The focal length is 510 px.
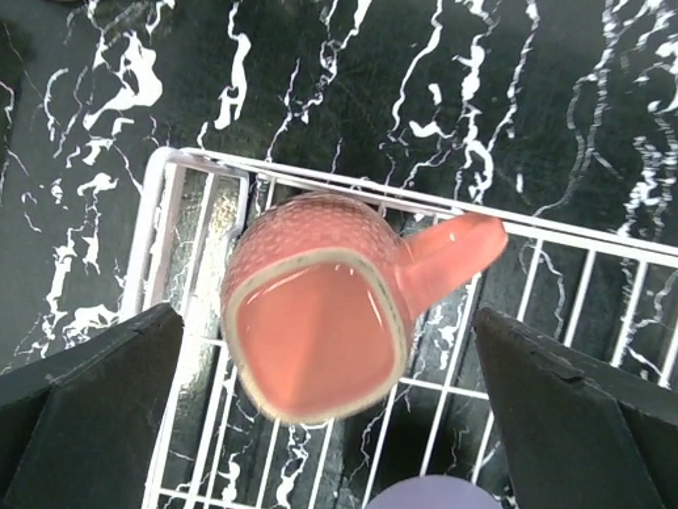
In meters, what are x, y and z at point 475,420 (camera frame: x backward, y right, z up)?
(-0.304, 0.081, -0.099)

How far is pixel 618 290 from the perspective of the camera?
11.63 inches

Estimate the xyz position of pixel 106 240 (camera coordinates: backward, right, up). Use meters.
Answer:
(-0.289, -0.132, 0.008)

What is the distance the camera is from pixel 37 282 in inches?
11.49

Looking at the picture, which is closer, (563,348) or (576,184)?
(563,348)

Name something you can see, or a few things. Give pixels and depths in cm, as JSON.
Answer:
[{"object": "salmon-pink dimpled mug", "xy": [314, 327], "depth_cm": 14.3}]

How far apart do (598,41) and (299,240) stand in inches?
9.08

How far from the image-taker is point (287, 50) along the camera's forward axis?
0.911ft

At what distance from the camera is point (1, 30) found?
0.903 ft

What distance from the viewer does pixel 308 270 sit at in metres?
0.142

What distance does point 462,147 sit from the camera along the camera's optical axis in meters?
0.285

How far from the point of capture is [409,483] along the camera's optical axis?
0.839 ft

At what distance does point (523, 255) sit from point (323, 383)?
0.187 m

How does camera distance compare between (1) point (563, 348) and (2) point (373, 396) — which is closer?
(1) point (563, 348)

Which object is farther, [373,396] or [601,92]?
[601,92]

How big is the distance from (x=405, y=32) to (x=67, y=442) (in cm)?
25.8

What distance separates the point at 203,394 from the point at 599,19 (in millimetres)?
308

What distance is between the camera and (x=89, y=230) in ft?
0.947
